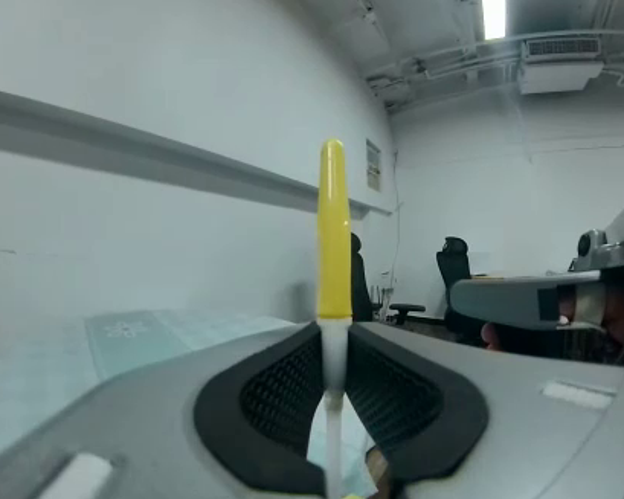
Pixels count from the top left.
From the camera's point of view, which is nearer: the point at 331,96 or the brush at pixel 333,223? The brush at pixel 333,223
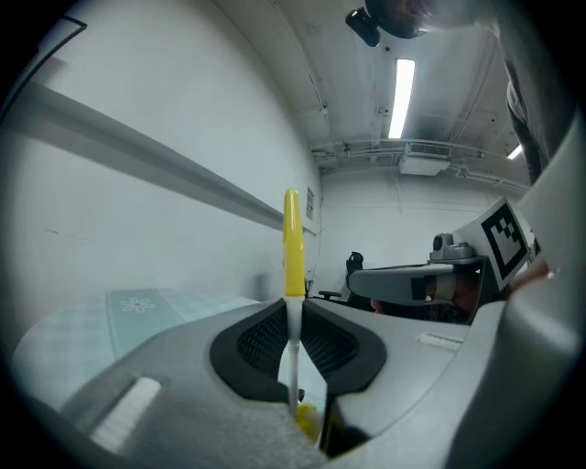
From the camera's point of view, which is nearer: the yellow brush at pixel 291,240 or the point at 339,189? The yellow brush at pixel 291,240
